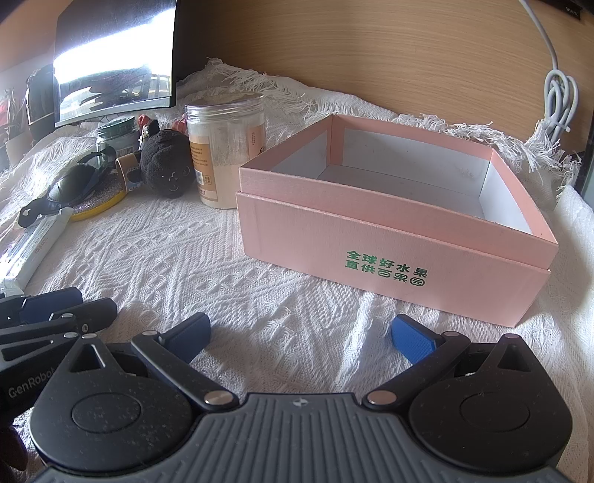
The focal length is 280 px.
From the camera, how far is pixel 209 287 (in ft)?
0.568

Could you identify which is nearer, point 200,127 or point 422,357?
point 422,357

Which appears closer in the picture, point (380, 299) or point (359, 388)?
point (359, 388)

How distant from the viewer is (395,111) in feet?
1.065

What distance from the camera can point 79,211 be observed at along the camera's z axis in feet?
0.788

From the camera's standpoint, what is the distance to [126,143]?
31.4 centimetres

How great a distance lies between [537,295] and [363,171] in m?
0.238

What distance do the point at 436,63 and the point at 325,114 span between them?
0.166 meters

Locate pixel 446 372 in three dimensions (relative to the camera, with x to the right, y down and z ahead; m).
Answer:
(0.042, 0.036, 0.068)

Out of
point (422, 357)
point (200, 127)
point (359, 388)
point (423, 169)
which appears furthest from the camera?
point (423, 169)

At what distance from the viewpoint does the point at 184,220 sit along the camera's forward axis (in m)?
0.239

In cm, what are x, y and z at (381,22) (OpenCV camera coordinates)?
(10.2, -30.0, 25.8)

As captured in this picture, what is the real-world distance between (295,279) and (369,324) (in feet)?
0.189

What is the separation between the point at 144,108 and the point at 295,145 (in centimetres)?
31.5

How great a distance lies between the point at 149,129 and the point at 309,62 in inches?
9.63

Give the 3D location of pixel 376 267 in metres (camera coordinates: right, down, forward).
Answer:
(0.042, 0.009, 0.155)

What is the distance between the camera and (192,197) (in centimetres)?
27.5

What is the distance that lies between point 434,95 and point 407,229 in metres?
0.269

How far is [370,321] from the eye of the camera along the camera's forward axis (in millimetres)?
151

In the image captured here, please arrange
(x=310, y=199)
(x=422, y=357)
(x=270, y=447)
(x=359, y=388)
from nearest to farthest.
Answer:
(x=270, y=447), (x=422, y=357), (x=359, y=388), (x=310, y=199)

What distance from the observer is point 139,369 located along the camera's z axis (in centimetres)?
7.3

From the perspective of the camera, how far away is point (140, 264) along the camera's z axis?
18.9cm

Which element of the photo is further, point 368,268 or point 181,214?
point 181,214
